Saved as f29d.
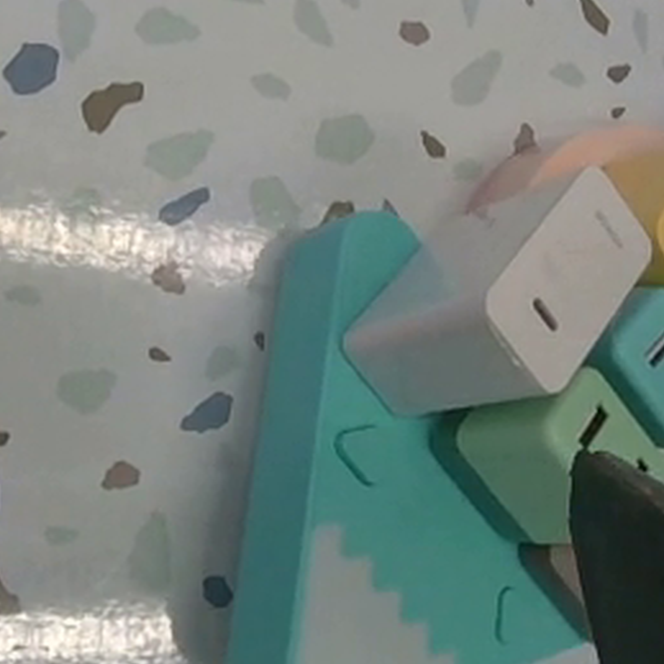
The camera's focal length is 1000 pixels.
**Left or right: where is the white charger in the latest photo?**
Right

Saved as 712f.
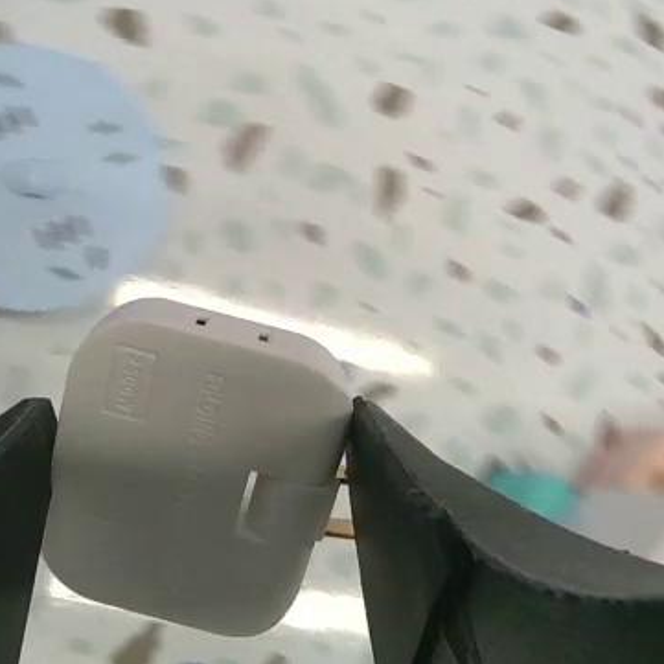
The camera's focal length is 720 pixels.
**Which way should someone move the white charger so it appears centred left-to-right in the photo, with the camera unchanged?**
Right

